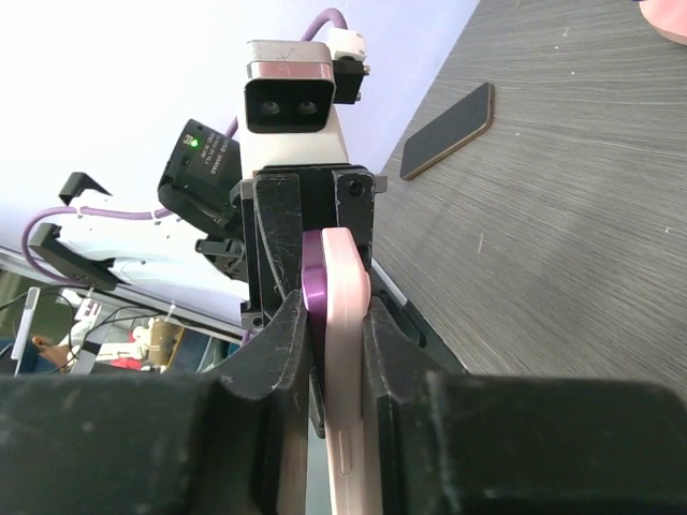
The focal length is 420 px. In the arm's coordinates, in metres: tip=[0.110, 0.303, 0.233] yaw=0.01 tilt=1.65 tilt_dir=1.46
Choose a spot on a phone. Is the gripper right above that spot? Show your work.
Phone: at (313, 281)
Where the gripper would land: (669, 449)
Offset right in the image ≈ 0.019 m, after correcting for the viewing angle (in raw pixels, the point is left of the landing spot)
Offset up in the image ≈ -0.013 m, after correcting for the viewing angle (in raw pixels, the point is above the landing spot)
Image right, in the arm's axes = (cos(yaw), sin(yaw)) = (cos(0.01), sin(0.01)) = (1.000, 0.010)
Image up, in the arm's axes = (-sin(yaw), cos(yaw)) = (-0.010, 1.000)
Move = offset right × image right + offset up × image up = 0.019 × (1.000, 0.010) + (-0.013) × (-0.010, 1.000) = (0.019, -0.013) m
New position = tip + move = (0.110, 0.303) + (0.019, -0.013) = (0.129, 0.290) m
Length of the move = √(0.019² + (-0.013)²) = 0.023 m
Lined up (within 0.02 m)? 0.023 ≥ 0.02, so no
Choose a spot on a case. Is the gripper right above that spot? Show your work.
Case: at (346, 311)
Where the gripper would land: (669, 449)
Offset right in the image ≈ 0.024 m, after correcting for the viewing angle (in raw pixels, the point is left of the landing spot)
Offset up in the image ≈ -0.024 m, after correcting for the viewing angle (in raw pixels, the point is above the landing spot)
Image right, in the arm's axes = (cos(yaw), sin(yaw)) = (cos(0.01), sin(0.01)) = (1.000, 0.010)
Image up, in the arm's axes = (-sin(yaw), cos(yaw)) = (-0.010, 1.000)
Move = offset right × image right + offset up × image up = 0.024 × (1.000, 0.010) + (-0.024) × (-0.010, 1.000) = (0.024, -0.024) m
New position = tip + move = (0.110, 0.303) + (0.024, -0.024) = (0.134, 0.279) m
Length of the move = √(0.024² + (-0.024)²) = 0.034 m
Lined up (within 0.02 m)? 0.034 ≥ 0.02, so no
